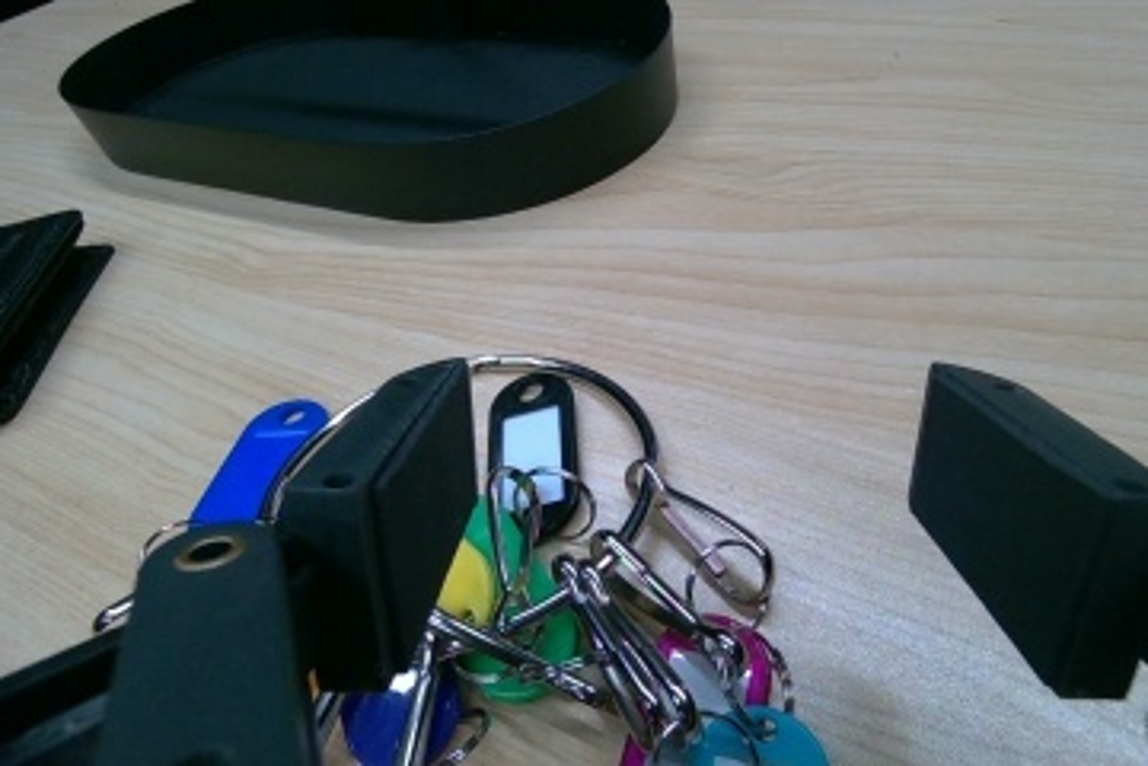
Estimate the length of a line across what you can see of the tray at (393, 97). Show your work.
True size ≈ 24.3 cm
Edges: (74, 111), (674, 111)
Size in pixels = 674 − 74 = 600 px
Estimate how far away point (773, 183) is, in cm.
22.9
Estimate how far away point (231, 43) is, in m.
0.380
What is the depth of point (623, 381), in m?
0.176
